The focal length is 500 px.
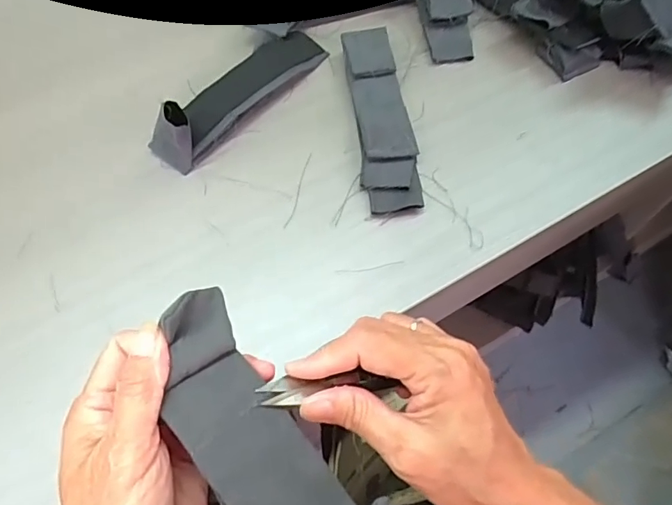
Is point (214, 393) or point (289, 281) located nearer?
point (214, 393)

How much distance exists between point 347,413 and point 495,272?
0.748 ft

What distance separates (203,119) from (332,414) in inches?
12.07

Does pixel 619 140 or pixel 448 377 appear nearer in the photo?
pixel 448 377

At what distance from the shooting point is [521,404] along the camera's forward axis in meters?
1.061

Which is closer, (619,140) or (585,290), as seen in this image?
(619,140)

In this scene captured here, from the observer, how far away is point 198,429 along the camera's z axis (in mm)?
219

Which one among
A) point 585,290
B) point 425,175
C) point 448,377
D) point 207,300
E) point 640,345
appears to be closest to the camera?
point 448,377

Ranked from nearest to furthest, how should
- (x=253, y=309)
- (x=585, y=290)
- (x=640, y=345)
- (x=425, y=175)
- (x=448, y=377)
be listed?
(x=448, y=377)
(x=253, y=309)
(x=425, y=175)
(x=585, y=290)
(x=640, y=345)

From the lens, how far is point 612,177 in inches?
17.01

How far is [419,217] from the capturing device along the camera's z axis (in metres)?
0.413

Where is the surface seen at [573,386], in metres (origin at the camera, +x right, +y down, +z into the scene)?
(0.503, 0.283, 1.047)

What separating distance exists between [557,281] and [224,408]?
2.583 feet

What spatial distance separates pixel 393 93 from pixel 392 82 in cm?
1.7

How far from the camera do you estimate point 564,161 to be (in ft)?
1.435

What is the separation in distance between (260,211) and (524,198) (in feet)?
0.736

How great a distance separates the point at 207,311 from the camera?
25.1 centimetres

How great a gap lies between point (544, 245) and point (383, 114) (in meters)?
0.191

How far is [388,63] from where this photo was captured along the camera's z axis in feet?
1.520

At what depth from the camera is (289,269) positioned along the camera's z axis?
1.309ft

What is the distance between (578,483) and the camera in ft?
3.335

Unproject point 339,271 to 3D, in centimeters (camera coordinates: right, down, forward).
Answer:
(0.3, 1.5, 39.9)

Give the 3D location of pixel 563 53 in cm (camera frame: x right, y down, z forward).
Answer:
(21.6, -18.8, 46.9)
